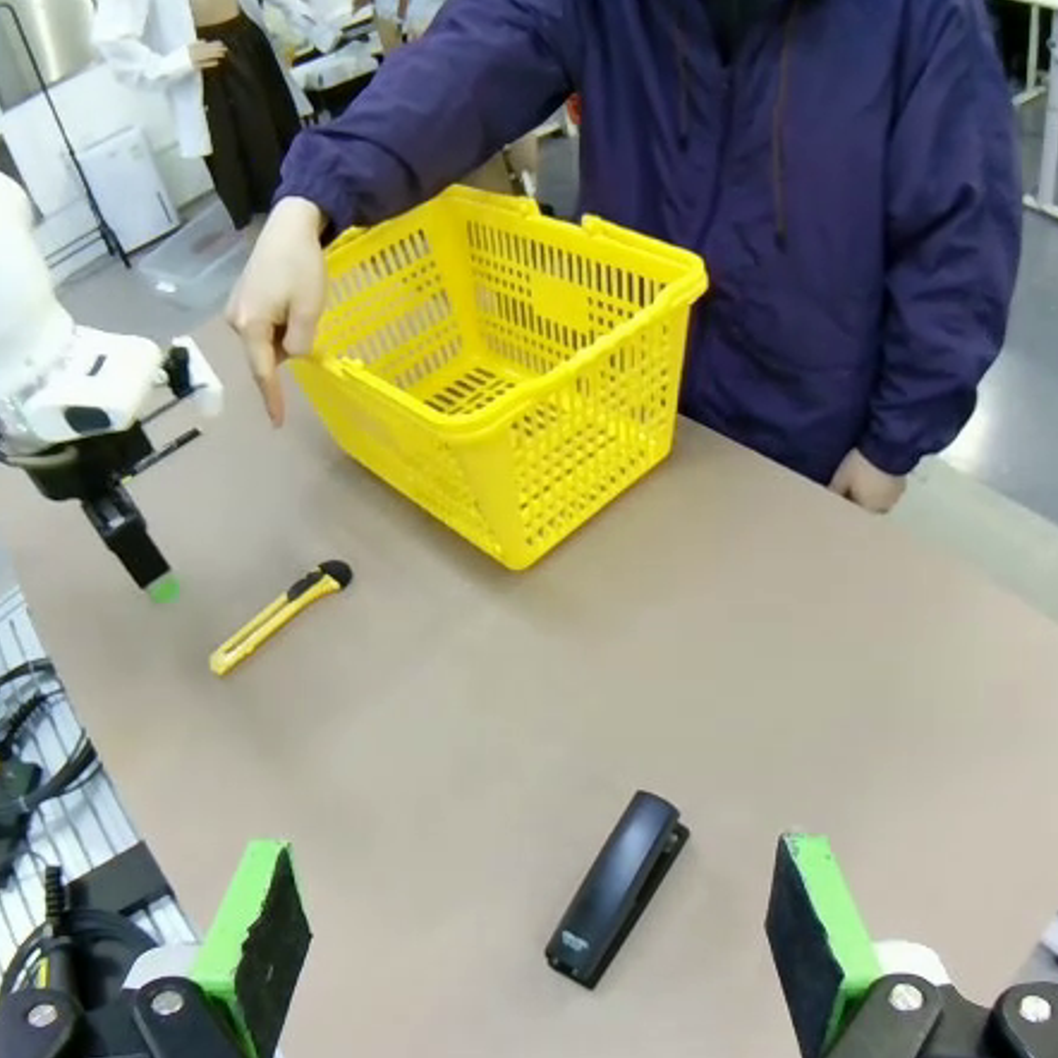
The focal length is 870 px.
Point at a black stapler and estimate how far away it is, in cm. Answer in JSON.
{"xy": [621, 884], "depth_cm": 47.1}
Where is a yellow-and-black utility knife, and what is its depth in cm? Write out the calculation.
Pixel: (281, 618)
Opposite edges: (210, 665), (347, 565)
Apparent span = √((347 - 210)² + (665 - 565)²) = 170 px
Real span ≈ 14.5 cm
Depth = focal length × real span / apparent span = 870 × 14.5 / 170 = 74.2 cm
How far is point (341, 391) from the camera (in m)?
0.674
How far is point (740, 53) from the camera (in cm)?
56.6
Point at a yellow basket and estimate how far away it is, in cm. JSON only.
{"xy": [487, 350], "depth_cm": 90.0}
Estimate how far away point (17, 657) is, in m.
0.966
